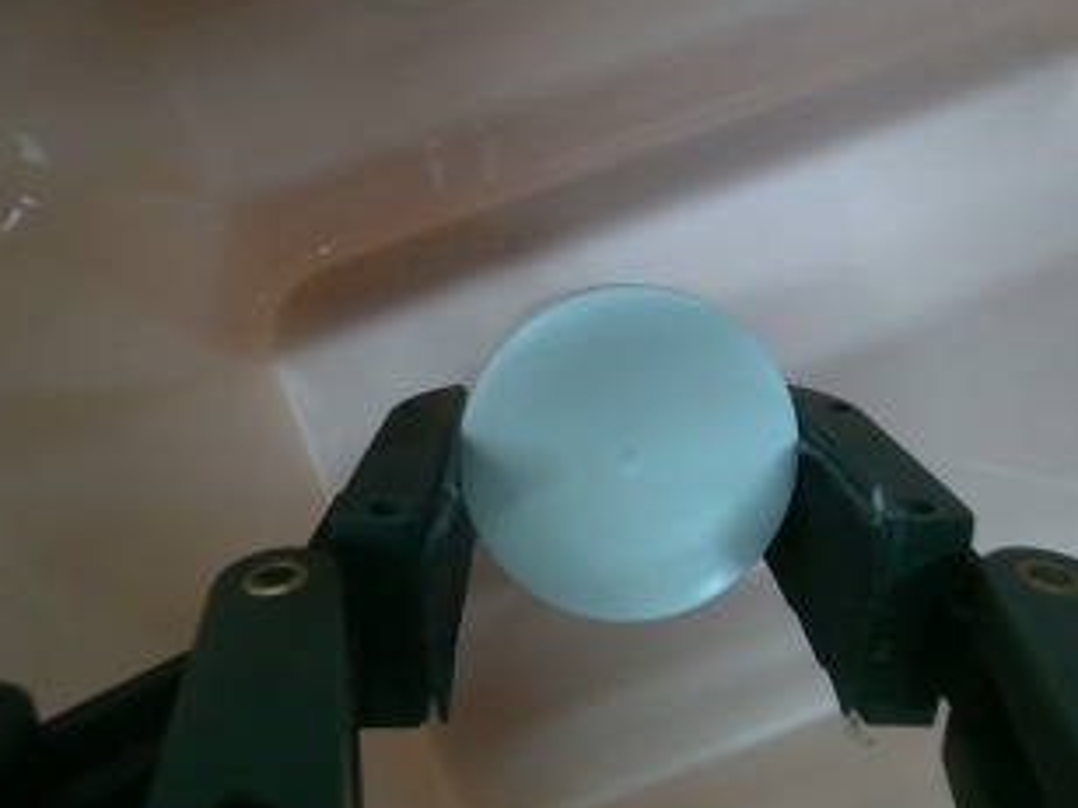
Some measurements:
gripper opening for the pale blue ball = 4 centimeters
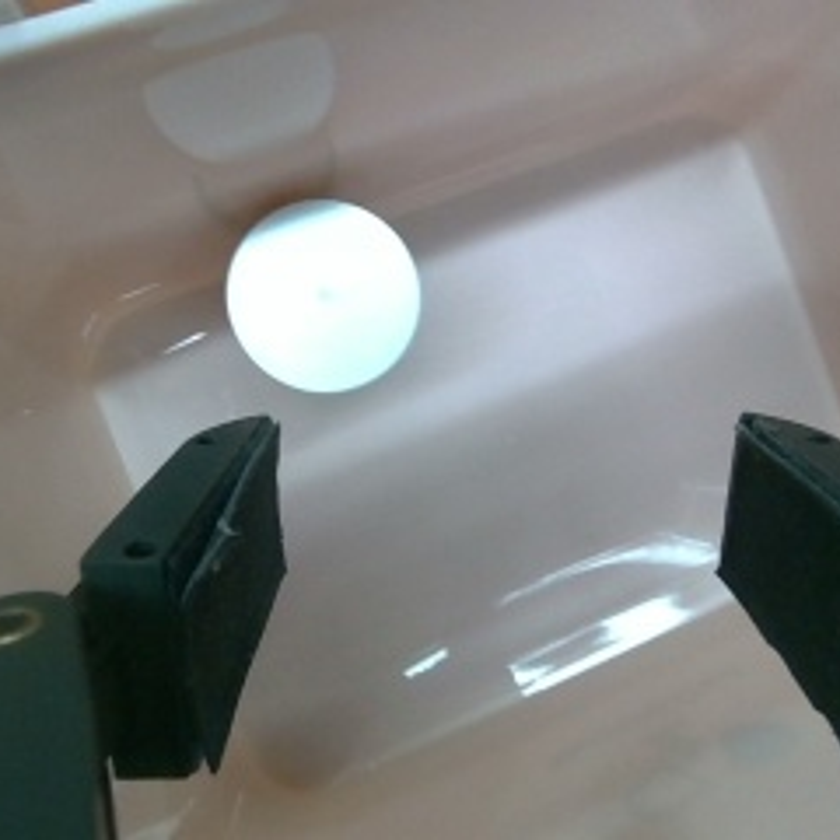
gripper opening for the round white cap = 4 centimeters
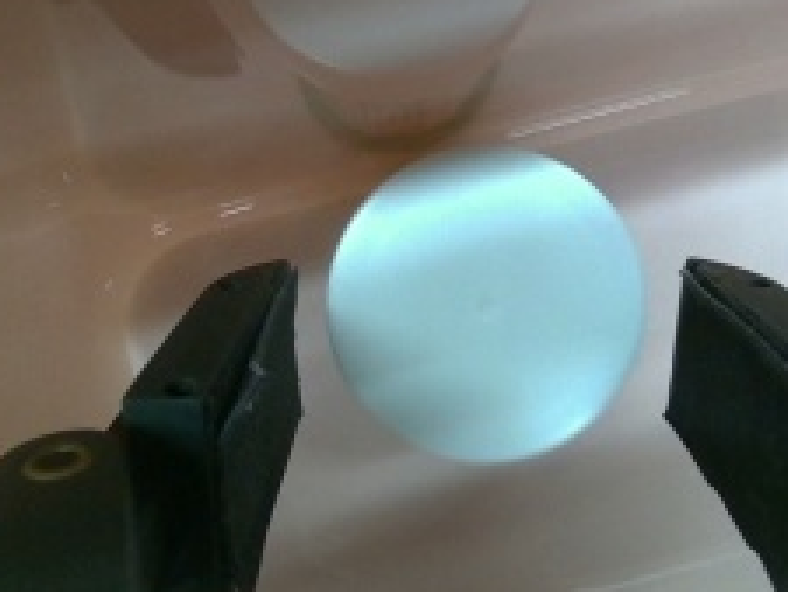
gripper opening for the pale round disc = 4 centimeters
